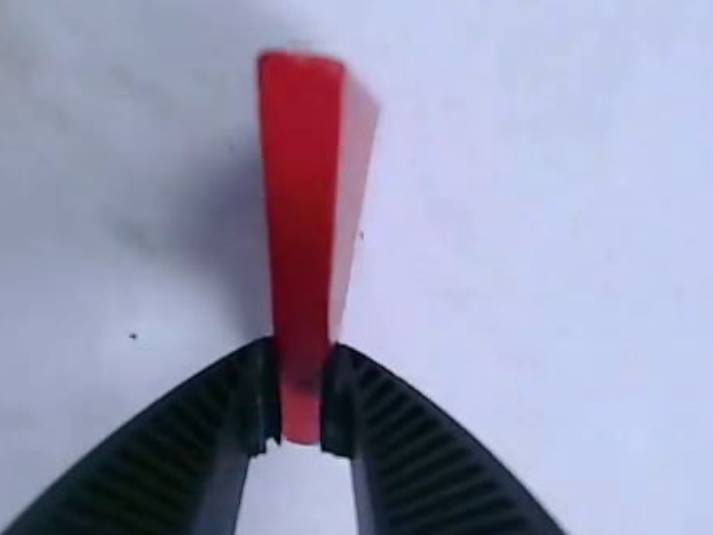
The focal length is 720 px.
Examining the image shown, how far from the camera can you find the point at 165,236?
141 mm

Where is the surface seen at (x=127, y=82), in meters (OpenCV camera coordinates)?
(-0.042, -0.034, 0.130)

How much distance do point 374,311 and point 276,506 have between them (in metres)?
0.054

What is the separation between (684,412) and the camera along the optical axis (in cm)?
16.0

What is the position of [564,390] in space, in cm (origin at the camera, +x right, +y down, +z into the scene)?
(4.4, 2.6, 15.7)

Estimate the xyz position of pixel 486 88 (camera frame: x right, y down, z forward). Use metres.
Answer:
(0.024, -0.033, 0.133)

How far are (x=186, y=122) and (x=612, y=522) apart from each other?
13.0 centimetres

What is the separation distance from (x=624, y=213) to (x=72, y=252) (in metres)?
0.109

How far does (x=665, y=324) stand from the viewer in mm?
152

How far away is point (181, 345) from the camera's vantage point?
15.1 cm

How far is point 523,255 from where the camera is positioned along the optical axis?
0.145 metres

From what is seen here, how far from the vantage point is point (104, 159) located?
0.136 m

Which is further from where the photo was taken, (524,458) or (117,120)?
(524,458)

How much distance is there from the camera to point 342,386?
119 mm

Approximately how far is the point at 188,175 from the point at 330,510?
8.4 cm

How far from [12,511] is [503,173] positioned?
13.4 centimetres

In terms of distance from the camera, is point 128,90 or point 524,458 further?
point 524,458

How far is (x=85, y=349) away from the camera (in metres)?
0.151

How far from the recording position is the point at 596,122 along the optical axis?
136mm
